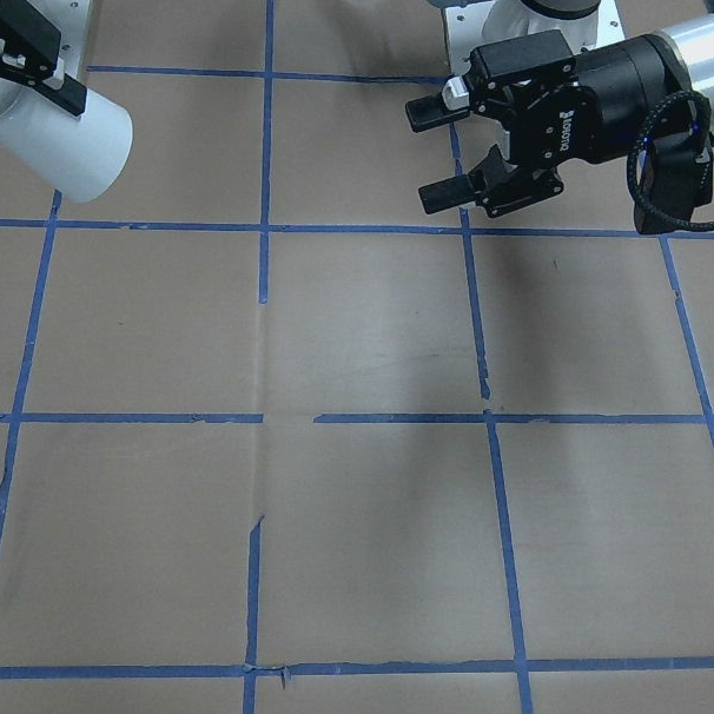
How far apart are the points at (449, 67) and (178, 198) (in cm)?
40.7
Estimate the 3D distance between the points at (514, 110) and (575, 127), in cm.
6.2
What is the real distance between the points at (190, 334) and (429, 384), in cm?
26.5
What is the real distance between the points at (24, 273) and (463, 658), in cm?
61.1
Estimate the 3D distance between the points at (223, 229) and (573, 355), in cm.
42.3
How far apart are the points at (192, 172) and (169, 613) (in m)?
0.507
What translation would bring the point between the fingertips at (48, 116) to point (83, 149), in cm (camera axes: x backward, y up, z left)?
1.0, -2.5, -2.7
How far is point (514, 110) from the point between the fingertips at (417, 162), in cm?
7.7
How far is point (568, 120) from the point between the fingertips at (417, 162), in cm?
10.3
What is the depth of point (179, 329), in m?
0.899
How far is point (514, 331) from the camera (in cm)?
91.5
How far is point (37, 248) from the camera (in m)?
0.943
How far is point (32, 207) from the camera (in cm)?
96.5
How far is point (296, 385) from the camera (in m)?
0.871
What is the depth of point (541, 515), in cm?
81.5
